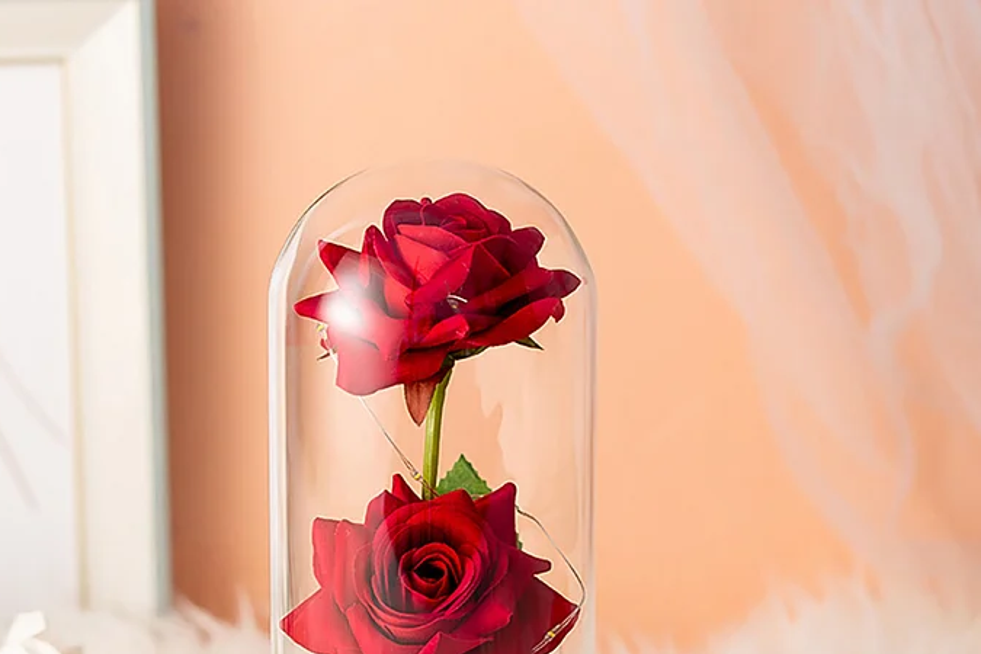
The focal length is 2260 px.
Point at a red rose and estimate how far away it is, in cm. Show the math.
Position in the image: (428, 603)
Edges: (282, 621), (567, 600)
Size in pixels = sqrt((567 - 282)**2 + (621 - 600)**2) = 286 px
Actual size ~ 7.6 cm
Depth = focal length * actual size / size in pixels = 2260 * 7.6 / 286 = 60.1 cm
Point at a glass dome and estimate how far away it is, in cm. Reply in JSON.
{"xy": [433, 529], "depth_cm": 60.5}
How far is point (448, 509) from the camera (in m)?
0.604
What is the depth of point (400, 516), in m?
0.608
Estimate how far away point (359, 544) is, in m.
0.610
